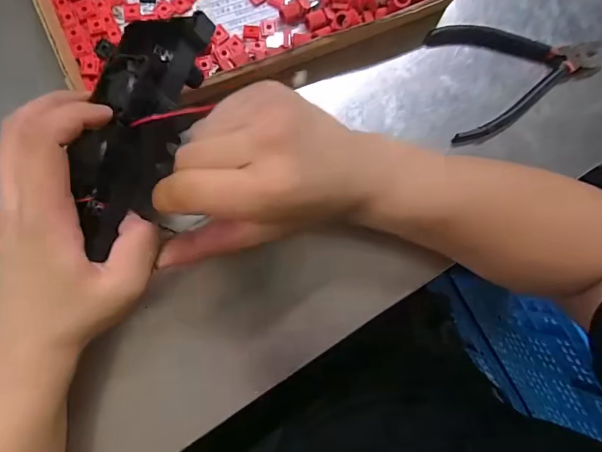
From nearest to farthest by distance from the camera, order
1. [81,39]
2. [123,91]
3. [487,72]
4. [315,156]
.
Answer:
[315,156]
[123,91]
[81,39]
[487,72]

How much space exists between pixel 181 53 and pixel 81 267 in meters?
0.135

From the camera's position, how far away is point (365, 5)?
0.341 meters

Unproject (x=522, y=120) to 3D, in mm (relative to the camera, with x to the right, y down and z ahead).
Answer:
(186, -89, 376)

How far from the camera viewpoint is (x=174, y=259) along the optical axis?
24.1cm

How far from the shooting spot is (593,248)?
0.301m

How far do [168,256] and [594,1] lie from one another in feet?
1.386

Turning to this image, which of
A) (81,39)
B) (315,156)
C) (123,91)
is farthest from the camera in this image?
(81,39)

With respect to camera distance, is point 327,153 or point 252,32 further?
point 252,32

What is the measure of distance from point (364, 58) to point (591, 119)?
0.203 meters

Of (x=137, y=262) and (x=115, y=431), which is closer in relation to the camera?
(x=137, y=262)

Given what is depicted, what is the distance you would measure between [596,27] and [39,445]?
531mm

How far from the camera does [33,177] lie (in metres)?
0.209

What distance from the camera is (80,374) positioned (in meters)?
0.329

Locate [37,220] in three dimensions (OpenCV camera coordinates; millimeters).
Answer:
(-138, -3, 212)

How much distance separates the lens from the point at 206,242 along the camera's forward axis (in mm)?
243

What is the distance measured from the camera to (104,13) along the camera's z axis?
323 mm

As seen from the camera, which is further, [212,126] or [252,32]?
[252,32]

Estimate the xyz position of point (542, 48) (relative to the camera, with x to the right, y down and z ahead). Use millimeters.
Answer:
(202, -150, 377)

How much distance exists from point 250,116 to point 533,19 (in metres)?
0.309

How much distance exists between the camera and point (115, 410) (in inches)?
13.07

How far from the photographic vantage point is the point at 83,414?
1.050 ft

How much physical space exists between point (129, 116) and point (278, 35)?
0.154m
